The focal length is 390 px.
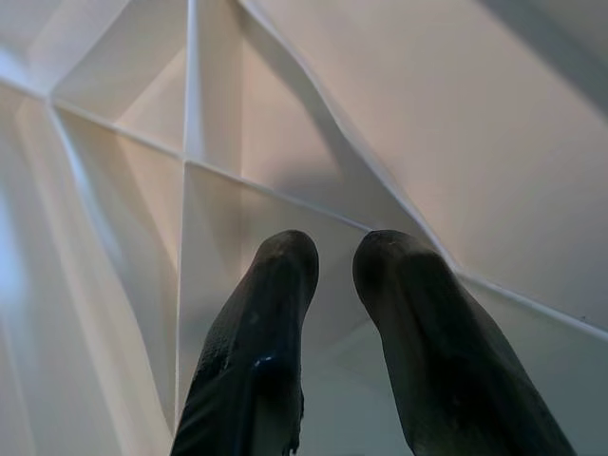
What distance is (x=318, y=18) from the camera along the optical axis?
0.112 m

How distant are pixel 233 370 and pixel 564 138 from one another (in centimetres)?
9.4

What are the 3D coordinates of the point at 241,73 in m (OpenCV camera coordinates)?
(-0.023, -0.052, 0.128)

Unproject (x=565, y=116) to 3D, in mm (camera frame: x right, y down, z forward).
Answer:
(63, -28, 94)

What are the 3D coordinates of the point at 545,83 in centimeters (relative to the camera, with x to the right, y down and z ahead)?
(5.9, -3.7, 9.5)

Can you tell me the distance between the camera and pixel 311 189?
12.1 centimetres

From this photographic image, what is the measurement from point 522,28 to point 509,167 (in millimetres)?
35

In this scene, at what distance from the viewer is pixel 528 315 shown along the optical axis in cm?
9.1

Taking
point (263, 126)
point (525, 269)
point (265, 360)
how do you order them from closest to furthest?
1. point (265, 360)
2. point (525, 269)
3. point (263, 126)

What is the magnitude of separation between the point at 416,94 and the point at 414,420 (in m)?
0.082

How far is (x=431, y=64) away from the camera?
0.104 metres

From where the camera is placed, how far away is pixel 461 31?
101 mm

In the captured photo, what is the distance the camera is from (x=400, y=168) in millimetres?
106

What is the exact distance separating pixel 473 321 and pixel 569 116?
0.214 ft

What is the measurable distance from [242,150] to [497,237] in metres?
0.084

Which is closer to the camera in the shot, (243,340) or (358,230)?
(243,340)

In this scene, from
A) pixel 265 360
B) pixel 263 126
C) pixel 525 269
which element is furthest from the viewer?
pixel 263 126

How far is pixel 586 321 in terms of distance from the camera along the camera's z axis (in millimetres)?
86

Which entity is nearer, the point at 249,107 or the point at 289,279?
the point at 289,279

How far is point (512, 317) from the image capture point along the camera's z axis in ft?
0.305

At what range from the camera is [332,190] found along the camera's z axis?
11.7 centimetres
